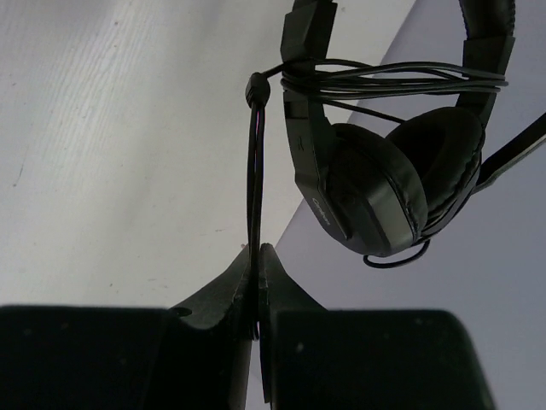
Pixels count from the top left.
nearest pick (point column 163, row 161, point column 474, row 289): Point column 163, row 161
point column 163, row 161 distance from point column 202, row 57: 5.1 in
depth to point column 188, row 218: 19.6 in
depth of point column 532, row 88: 21.7 in
point column 197, row 85 range from camera: 15.2 in
depth at point column 290, row 237: 30.6 in
camera depth of point column 202, row 57: 14.6 in
